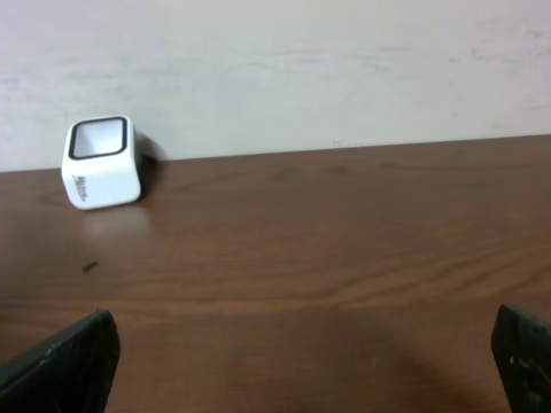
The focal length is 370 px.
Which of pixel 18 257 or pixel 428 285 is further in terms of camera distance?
pixel 18 257

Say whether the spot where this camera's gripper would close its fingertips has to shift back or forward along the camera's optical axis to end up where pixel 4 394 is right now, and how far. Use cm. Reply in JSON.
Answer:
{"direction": "back", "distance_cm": 3.1}

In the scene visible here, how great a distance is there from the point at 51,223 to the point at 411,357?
0.442m

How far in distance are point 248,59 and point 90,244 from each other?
0.323 m

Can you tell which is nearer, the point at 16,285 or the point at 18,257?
the point at 16,285

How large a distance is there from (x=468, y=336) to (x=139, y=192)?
414 mm

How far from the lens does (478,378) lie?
0.806 ft

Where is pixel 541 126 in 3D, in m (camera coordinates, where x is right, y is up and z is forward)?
(0.438, 0.132, 0.582)

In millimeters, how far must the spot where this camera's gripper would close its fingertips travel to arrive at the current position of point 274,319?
223

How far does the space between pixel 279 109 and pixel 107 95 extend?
10.09 inches

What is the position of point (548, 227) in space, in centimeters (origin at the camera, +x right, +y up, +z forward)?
(29.2, -2.3, 37.9)

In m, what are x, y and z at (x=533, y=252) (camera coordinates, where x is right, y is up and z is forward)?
(0.253, -0.046, 0.348)

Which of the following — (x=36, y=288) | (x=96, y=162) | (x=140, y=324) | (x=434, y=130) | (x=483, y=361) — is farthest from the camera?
(x=434, y=130)

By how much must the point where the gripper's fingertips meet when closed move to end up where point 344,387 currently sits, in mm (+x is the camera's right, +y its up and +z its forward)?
(42, -89, 157)

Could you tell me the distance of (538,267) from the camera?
33.0 centimetres

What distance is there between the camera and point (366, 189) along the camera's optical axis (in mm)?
481

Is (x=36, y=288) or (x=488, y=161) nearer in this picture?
(x=36, y=288)

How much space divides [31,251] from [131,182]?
132 mm

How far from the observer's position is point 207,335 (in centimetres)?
30.3

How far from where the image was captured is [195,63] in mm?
540

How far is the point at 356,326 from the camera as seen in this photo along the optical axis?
0.295 m

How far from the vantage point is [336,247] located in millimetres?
384

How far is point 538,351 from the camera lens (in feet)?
0.242

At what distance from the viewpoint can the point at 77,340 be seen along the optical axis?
3.23 inches

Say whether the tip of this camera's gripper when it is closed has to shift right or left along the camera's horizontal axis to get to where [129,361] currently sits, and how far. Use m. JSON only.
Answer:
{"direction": "left", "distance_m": 0.117}

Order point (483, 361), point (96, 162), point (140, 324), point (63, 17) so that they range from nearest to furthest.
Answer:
point (483, 361)
point (140, 324)
point (96, 162)
point (63, 17)

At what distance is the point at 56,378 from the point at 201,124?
21.28 inches
